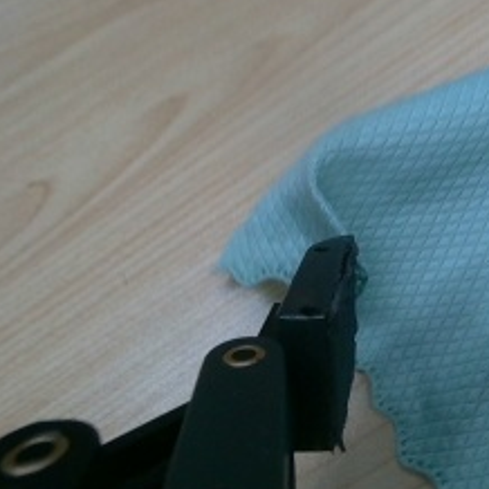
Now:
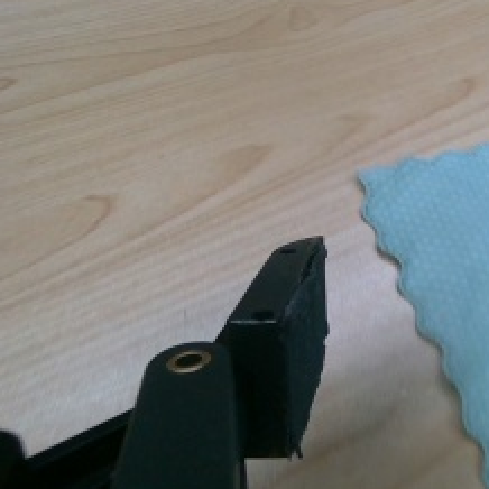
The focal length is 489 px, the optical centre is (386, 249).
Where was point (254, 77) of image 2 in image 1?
[165, 27]
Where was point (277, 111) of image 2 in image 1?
[190, 56]
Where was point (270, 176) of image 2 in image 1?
[189, 124]
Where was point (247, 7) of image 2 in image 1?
out of view
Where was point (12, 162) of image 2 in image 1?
out of view
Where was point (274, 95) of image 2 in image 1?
[186, 40]
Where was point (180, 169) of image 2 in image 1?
[106, 138]
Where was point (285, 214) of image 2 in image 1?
[206, 159]
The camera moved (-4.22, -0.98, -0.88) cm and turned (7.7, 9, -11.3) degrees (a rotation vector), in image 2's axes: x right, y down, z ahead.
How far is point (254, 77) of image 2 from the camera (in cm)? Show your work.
Match in image 1: (165, 27)
Lens distortion: small
Corrected for the turn = (165, 27) rotated by (-7.7, -9, 11.3) degrees = (126, 42)
Disparity in x = 126 - 254 = -128 px
Pixels from centre = 126 - 386 = -260 px
Depth = (focal length * move right - pixels from centre * move ahead) / disparity = (489 * (-4.22) - (-260) * (-0.88)) / (-128) = (-2063.58 - 228.8) / (-128) = -2292.38 / (-128) = 17.9 cm
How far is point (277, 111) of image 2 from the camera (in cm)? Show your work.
Match in image 1: (190, 56)
Lens distortion: small
Corrected for the turn = (190, 56) rotated by (-7.7, -9, 11.3) degrees = (145, 75)
Disparity in x = 145 - 277 = -132 px
Pixels from centre = 145 - 386 = -241 px
Depth = (focal length * move right - pixels from centre * move ahead) / disparity = (489 * (-4.22) - (-241) * (-0.88)) / (-132) = (-2063.58 - 212.08) / (-132) = -2275.66 / (-132) = 17.2 cm
